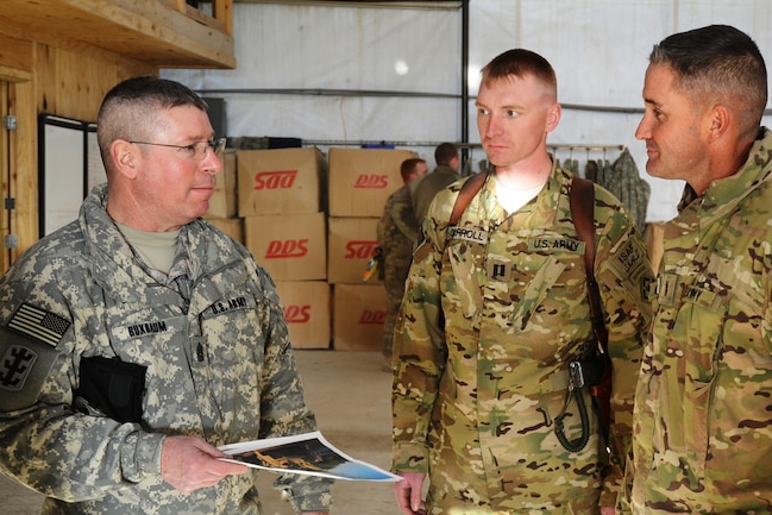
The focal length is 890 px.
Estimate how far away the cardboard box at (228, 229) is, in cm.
870.3
